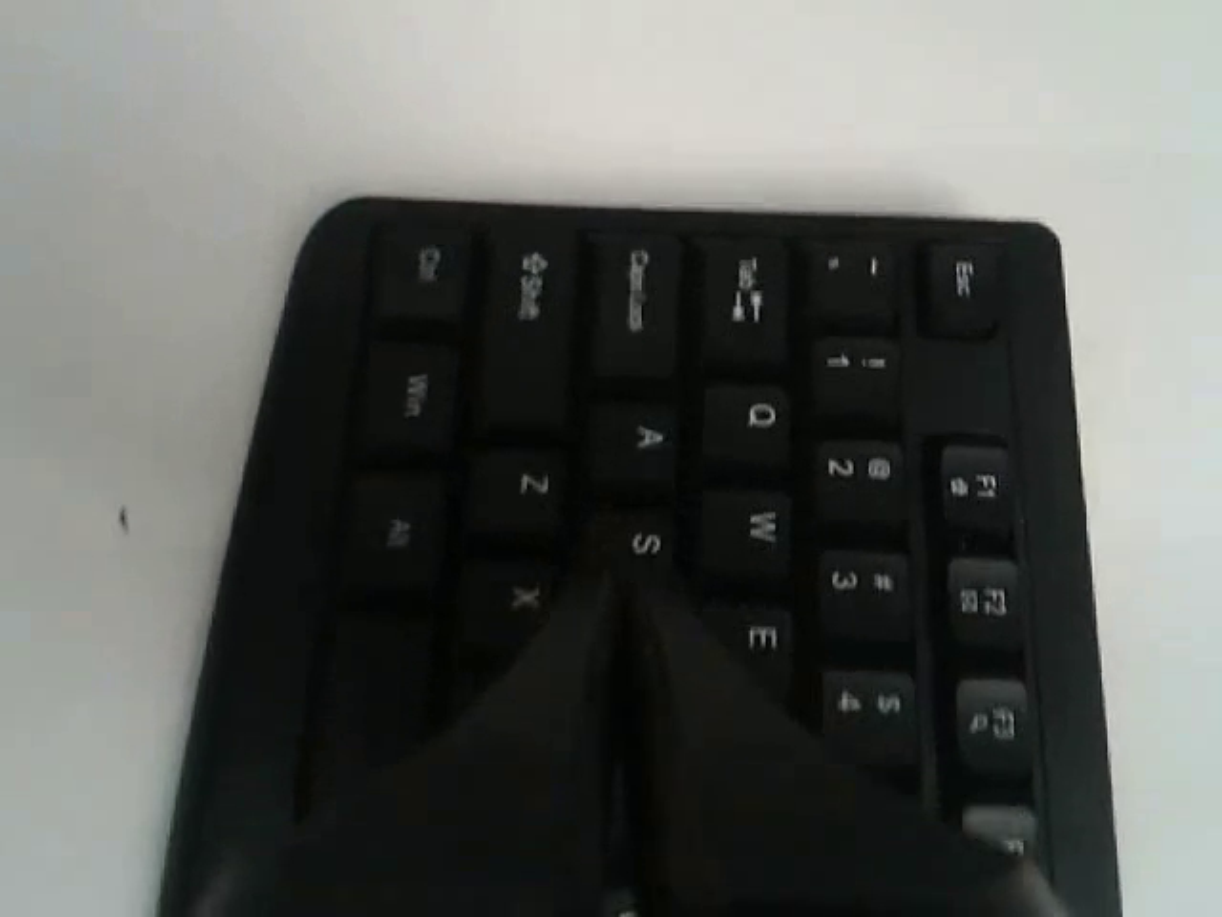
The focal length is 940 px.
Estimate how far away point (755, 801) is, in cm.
6.4
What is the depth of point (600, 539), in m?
0.15
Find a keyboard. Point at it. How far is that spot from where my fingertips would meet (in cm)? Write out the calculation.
Where the fingertips would meet: at (622, 683), depth ≈ 12.0 cm
Keyboard: at (808, 415), depth ≈ 16.0 cm
Ahead = object depth - fingertip depth = 16.0 - 12.0 = 4.0 cm
Right of the fingertips ≈ 3.2 cm
Down from the fingertips ≈ -3.4 cm
Distance = √(ahead² + right² + down²) = √(4.0² + 3.2² + (-3.4)²) = 6.1 cm
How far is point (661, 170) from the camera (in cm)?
19.5
